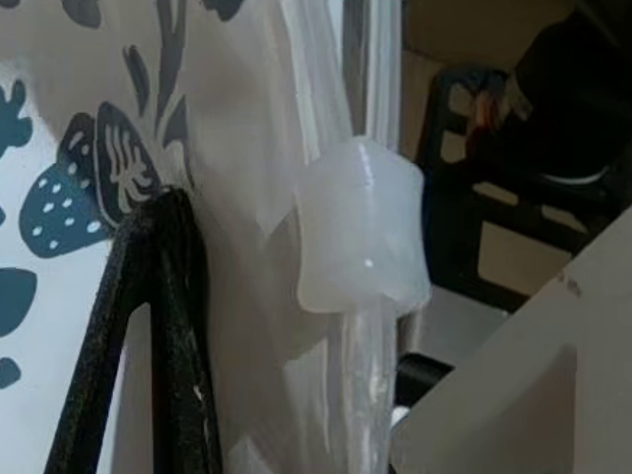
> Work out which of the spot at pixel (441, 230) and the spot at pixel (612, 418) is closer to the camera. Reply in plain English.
Of the two, the spot at pixel (441, 230) and the spot at pixel (612, 418), the one nearest the camera is the spot at pixel (612, 418).
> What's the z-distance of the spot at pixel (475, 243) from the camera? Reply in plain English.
In this image, the depth of the spot at pixel (475, 243) is roughly 24.3 inches.
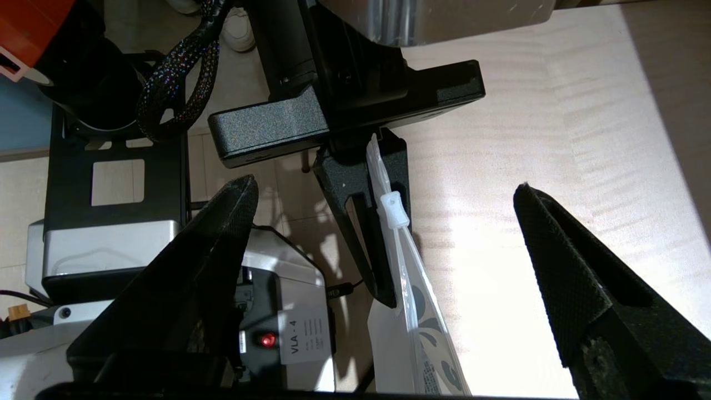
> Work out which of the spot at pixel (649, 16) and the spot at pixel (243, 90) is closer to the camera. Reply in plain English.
Of the two, the spot at pixel (649, 16) and the spot at pixel (243, 90), the one nearest the camera is the spot at pixel (649, 16).
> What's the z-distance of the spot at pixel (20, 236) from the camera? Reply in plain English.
In this image, the depth of the spot at pixel (20, 236) is roughly 38.7 inches.
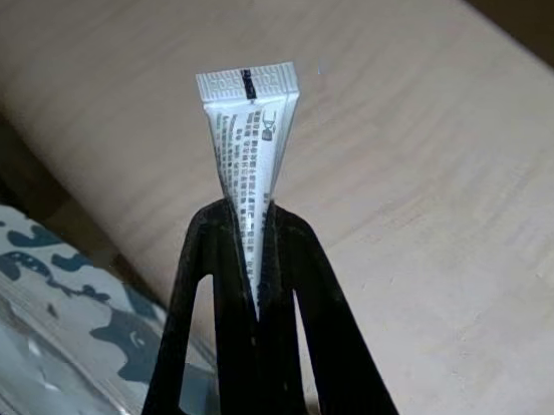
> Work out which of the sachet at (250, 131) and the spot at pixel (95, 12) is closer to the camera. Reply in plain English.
Of the two, the sachet at (250, 131) and the spot at pixel (95, 12), the one nearest the camera is the sachet at (250, 131).
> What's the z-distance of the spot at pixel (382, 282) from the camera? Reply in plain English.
In this image, the depth of the spot at pixel (382, 282) is roughly 11.8 inches.
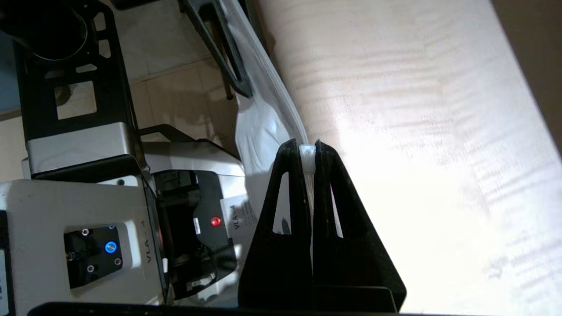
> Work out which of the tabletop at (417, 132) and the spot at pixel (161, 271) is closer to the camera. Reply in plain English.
Of the two, the tabletop at (417, 132) and the spot at pixel (161, 271), the one nearest the camera is the tabletop at (417, 132).
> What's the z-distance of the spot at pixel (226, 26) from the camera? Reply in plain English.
In this image, the depth of the spot at pixel (226, 26) is roughly 6.3 inches.
